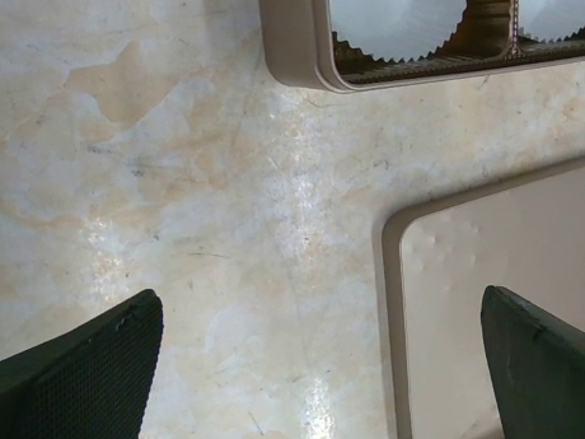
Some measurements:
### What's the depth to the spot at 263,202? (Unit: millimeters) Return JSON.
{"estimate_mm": 268}

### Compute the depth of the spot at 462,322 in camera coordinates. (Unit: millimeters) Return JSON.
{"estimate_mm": 341}

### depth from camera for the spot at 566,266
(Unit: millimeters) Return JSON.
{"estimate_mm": 367}

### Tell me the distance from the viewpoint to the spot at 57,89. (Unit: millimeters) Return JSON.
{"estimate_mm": 221}

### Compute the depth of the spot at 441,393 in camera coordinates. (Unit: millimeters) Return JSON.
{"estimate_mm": 349}

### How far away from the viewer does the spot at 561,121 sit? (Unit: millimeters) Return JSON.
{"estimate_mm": 332}

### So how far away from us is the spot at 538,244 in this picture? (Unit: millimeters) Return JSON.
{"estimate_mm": 350}

